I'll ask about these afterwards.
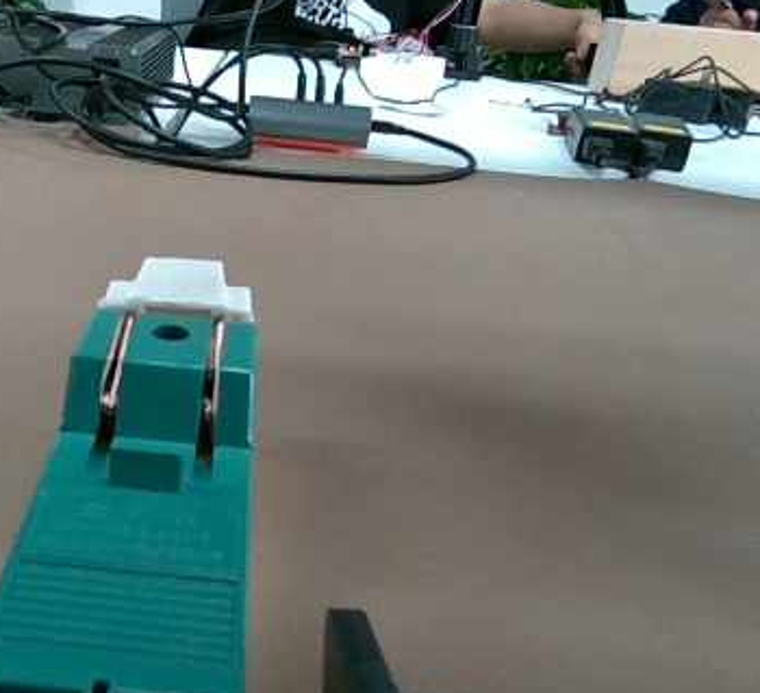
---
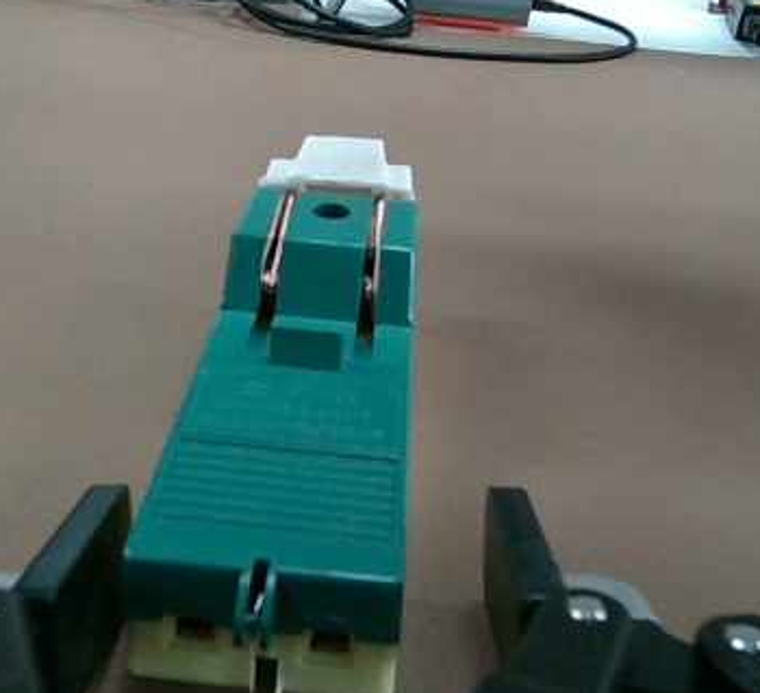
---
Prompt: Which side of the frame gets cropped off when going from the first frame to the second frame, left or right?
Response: right

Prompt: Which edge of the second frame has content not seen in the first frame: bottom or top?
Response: bottom

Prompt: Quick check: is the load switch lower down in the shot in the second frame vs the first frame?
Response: no

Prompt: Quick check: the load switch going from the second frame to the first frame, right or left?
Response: left

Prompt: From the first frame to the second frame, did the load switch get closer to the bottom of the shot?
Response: no

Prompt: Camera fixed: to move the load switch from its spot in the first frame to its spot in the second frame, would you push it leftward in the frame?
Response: no

